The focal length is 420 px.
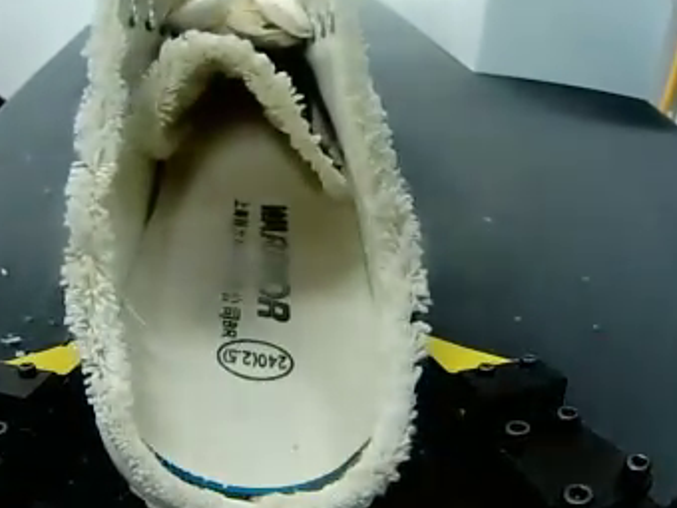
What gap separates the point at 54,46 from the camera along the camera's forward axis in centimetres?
116.6

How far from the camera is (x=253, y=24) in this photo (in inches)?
6.11

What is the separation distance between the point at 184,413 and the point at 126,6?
0.102m

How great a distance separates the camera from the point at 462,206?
0.195m

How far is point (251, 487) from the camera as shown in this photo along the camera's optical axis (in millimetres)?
69

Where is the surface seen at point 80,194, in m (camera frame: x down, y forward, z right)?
(-0.011, 0.076, -0.054)

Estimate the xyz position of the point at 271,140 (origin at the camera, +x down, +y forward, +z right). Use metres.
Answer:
(-0.041, 0.148, -0.024)

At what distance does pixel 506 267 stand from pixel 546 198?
0.070 m

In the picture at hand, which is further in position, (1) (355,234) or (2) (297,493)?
(1) (355,234)

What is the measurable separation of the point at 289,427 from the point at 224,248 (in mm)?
59

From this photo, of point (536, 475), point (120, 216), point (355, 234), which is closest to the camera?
point (536, 475)

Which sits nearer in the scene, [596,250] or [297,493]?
[297,493]

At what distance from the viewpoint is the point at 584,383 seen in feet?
0.425

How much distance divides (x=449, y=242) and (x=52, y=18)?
5.337 feet

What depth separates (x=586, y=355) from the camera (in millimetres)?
139

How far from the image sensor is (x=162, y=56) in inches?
3.79

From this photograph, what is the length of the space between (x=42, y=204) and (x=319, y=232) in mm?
131

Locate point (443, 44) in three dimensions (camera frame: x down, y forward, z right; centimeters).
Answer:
(-21.1, 39.1, 11.8)

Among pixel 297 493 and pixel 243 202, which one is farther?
pixel 243 202

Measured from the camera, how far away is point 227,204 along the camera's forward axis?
13.2 centimetres

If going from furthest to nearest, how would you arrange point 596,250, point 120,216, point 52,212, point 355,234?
point 596,250, point 52,212, point 355,234, point 120,216

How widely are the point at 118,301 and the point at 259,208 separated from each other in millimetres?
65

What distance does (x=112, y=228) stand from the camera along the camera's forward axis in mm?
82
